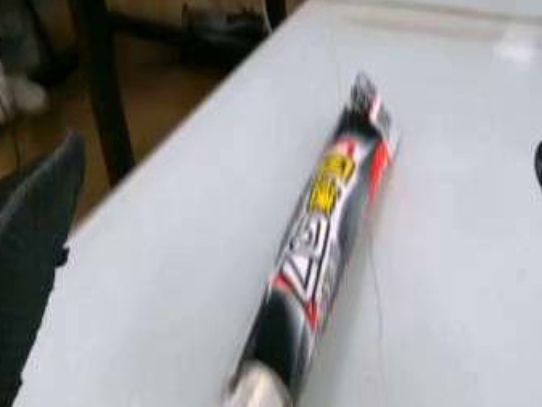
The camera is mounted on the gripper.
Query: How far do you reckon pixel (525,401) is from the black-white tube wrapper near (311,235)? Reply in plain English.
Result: That's roughly 9.7 cm.
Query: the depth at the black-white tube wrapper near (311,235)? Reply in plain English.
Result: Roughly 22.9 cm.
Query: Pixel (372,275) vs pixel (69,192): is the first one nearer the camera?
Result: No
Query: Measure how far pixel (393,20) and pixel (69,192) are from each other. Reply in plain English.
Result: Roughly 35.8 cm.
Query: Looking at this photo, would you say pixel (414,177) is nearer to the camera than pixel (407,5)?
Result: Yes
